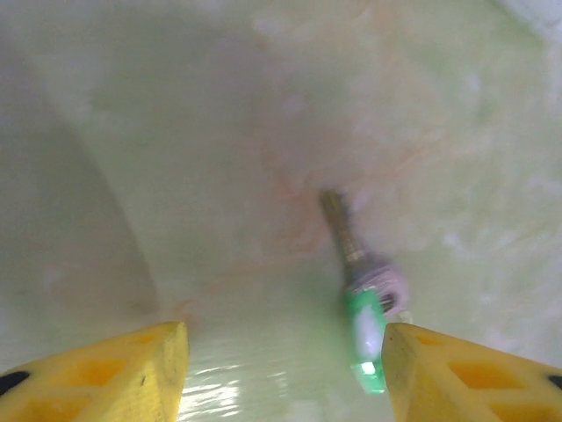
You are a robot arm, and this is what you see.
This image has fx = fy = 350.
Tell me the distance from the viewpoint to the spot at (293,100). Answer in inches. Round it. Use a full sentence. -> The z-distance from the camera to the spot at (293,100) is 4 in.
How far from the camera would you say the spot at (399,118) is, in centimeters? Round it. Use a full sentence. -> The spot at (399,118) has a depth from the camera of 12 cm.
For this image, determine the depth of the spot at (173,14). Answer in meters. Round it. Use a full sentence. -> The spot at (173,14) appears at a camera distance of 0.09 m.
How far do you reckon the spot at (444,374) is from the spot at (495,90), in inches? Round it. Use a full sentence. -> The distance from the spot at (444,374) to the spot at (495,90) is 5 in.
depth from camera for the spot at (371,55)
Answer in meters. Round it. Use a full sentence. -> The spot at (371,55) has a depth from the camera of 0.12 m.
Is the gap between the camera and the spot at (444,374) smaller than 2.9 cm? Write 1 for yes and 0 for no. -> 0
